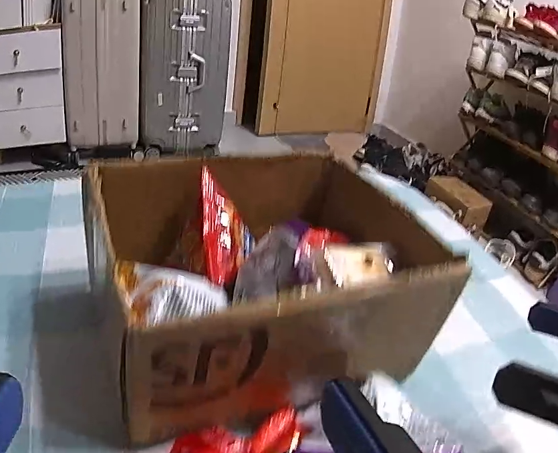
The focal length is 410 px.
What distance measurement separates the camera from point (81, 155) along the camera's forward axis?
1590 mm

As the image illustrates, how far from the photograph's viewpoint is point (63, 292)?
0.299 m

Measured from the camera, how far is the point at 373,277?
26.7 cm

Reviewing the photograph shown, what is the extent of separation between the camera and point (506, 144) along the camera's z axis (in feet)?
5.577

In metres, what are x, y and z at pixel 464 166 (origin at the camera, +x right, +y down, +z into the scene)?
(0.878, -0.289, 1.777)

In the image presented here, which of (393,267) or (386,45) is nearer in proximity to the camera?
(393,267)

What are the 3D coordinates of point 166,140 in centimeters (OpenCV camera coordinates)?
(-46.8, -37.2, 168.6)

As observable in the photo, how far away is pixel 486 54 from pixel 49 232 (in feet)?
5.865

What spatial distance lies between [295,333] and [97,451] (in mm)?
134

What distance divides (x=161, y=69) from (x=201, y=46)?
187 mm

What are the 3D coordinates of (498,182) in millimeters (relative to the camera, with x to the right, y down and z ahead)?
(978, -206, 1617)

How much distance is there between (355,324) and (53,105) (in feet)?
5.371

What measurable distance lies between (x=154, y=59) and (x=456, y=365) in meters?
1.553

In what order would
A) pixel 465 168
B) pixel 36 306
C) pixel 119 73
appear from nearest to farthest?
1. pixel 36 306
2. pixel 119 73
3. pixel 465 168

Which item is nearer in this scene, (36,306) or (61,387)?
(61,387)

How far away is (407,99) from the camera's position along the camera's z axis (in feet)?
8.138

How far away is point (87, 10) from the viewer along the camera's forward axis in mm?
1294

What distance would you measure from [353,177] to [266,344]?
0.184 meters

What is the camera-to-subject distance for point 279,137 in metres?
2.254

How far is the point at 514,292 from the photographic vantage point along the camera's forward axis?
1.457 feet

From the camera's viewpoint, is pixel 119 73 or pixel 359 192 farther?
pixel 119 73

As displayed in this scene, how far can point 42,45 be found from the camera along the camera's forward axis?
1.292 meters

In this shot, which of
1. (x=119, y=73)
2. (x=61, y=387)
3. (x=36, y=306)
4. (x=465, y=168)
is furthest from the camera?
(x=465, y=168)
